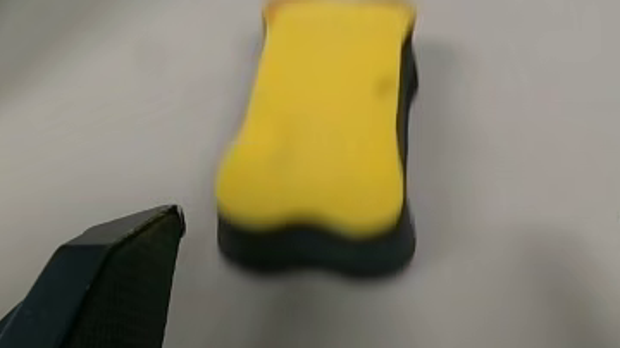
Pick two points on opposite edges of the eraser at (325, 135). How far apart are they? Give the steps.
Real span ≈ 3.4 cm
Opposite edges: (236, 135), (407, 135)
Span in pixels = 407 - 236 = 171 px
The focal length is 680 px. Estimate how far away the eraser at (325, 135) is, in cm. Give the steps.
Depth = focal length · real span / span in pixels = 680 · 3.4 / 171 = 13.5 cm
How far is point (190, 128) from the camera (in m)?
0.15
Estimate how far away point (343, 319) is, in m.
0.12
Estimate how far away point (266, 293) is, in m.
0.13
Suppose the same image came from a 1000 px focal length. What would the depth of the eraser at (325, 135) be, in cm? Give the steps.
Depth = focal length · real span / span in pixels = 1000 · 3.4 / 171 = 19.9 cm
